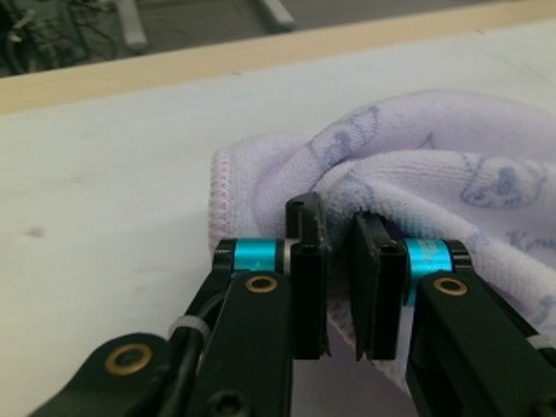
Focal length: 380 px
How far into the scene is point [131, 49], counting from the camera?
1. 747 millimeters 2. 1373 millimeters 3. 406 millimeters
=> 2
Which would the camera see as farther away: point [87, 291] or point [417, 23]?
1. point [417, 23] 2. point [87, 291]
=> 1
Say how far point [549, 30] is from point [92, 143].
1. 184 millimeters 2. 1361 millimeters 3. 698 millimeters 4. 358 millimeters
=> 4
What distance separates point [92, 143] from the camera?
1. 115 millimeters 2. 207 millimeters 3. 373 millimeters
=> 2
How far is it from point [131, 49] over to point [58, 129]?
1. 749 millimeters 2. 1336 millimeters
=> 2
